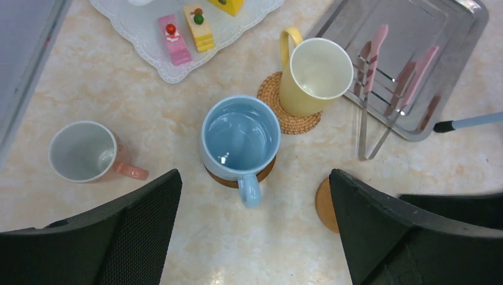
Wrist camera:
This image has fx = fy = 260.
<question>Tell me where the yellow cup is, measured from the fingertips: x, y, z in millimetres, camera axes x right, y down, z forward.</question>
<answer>(92, -116, 233)</answer>
